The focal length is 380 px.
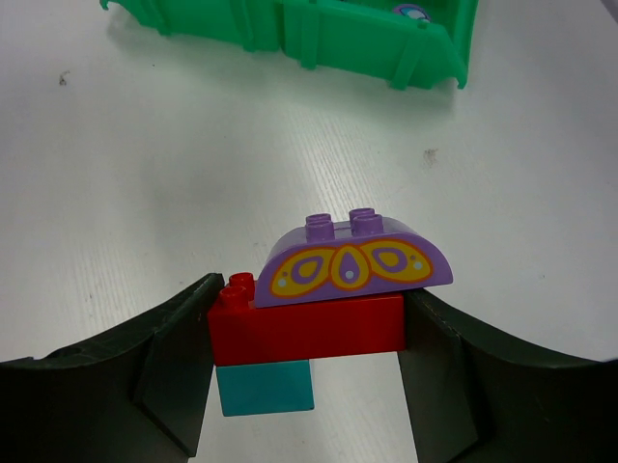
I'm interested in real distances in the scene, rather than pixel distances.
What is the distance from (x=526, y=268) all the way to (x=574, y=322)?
55mm

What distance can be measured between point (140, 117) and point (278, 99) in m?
0.130

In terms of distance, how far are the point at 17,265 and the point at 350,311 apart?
31.5 cm

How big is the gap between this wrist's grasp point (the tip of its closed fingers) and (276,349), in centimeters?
3.3

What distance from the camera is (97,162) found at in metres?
0.338

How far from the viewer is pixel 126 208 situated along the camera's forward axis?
0.326m

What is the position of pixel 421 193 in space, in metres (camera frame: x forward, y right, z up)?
(0.337, 0.103, 0.033)

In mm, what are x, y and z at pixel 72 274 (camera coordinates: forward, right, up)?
(309, -191, -36)

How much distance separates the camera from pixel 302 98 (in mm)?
361

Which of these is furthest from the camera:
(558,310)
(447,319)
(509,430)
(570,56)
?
(570,56)

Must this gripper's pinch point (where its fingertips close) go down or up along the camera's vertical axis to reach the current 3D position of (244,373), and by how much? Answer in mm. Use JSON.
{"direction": "down", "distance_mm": 27}

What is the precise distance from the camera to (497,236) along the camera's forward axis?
0.328 metres

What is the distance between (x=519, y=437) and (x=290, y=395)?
3.27 inches

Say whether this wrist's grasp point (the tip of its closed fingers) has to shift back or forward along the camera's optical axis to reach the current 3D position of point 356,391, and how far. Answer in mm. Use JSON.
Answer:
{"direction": "forward", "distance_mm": 141}

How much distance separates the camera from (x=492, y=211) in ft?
1.097

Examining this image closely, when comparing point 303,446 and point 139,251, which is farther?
point 139,251

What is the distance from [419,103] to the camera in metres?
0.363

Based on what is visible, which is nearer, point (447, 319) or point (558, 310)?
point (447, 319)

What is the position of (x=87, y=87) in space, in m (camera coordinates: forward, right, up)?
(0.359, -0.208, 0.136)

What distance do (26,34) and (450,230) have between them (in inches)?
17.70

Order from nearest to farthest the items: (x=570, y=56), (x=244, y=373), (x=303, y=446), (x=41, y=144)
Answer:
(x=244, y=373), (x=303, y=446), (x=41, y=144), (x=570, y=56)

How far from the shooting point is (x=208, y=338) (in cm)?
12.3

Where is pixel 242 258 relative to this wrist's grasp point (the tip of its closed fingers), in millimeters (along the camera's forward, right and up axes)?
(168, -52, -3)

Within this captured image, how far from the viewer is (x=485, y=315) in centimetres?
30.9

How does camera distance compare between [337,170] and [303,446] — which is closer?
[303,446]

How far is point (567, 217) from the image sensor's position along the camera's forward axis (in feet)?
1.098

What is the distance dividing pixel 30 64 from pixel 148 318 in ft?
1.297
